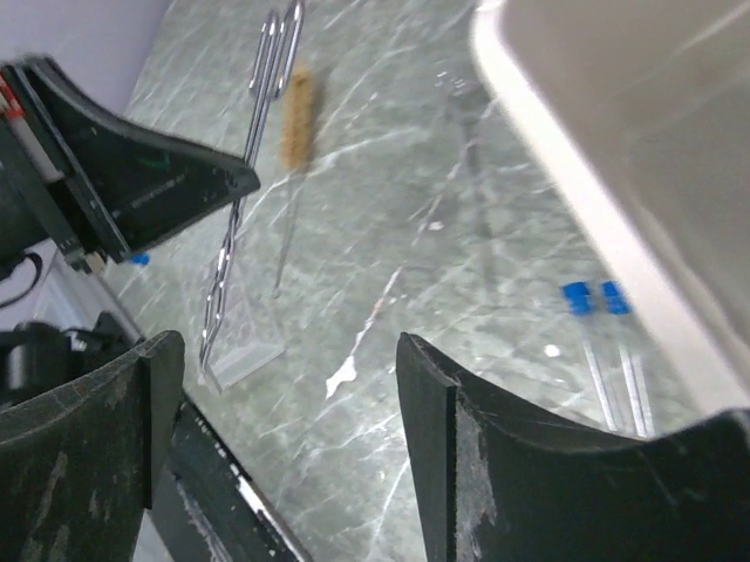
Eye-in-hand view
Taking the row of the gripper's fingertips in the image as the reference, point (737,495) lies below it.
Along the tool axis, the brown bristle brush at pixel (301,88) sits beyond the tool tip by 33 cm.
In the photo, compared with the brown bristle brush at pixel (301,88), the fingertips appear lower.
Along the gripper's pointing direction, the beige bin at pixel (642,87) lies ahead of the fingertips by 16 cm.
